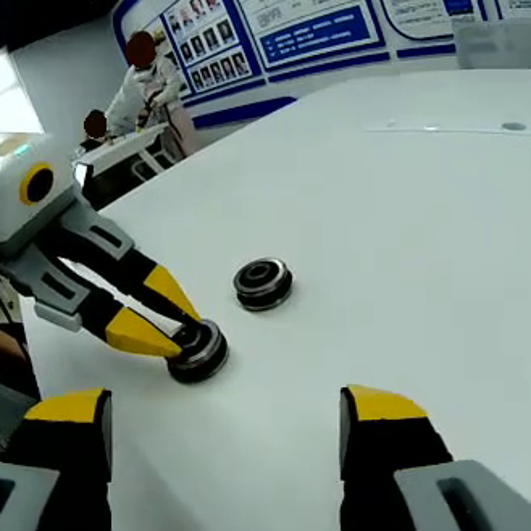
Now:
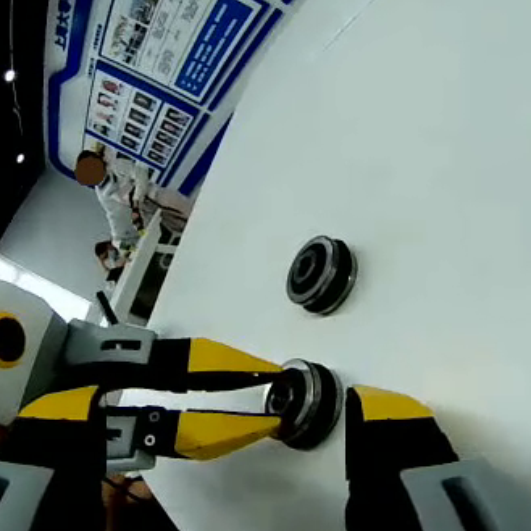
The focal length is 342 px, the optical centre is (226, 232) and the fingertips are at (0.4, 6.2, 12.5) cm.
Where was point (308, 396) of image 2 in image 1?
[206, 348]
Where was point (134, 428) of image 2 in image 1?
[85, 298]
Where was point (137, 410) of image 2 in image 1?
[94, 287]
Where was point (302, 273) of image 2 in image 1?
[253, 274]
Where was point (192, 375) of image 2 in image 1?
[143, 287]
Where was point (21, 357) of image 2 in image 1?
[37, 202]
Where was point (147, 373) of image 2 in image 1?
[111, 266]
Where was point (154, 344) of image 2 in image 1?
[129, 250]
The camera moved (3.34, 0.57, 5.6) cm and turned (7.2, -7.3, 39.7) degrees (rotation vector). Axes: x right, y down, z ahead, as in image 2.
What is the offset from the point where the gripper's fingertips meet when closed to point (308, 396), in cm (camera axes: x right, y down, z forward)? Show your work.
In image 1: (206, 348)
Lens distortion: too large to triangulate
Depth ≈ 13.4 cm
Right of the camera ≈ 3.6 cm
Down from the camera ≈ 7.2 cm
From the fingertips = (right, down, depth) - fingertips = (3.6, 7.2, 13.4) - (0.4, 6.2, 12.5) = (3.2, 1.0, 0.9) cm
Is that point where the fingertips would close? maybe
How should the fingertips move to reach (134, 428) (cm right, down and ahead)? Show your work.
In image 1: (85, 298)
Lens distortion: too large to triangulate
Depth ≈ 13.8 cm
Right of the camera ≈ -4.3 cm
Down from the camera ≈ 9.2 cm
From the fingertips = (right, down, depth) - fingertips = (-4.3, 9.2, 13.8) - (0.4, 6.2, 12.5) = (-4.7, 3.0, 1.3) cm
Is that point where the fingertips would close? no
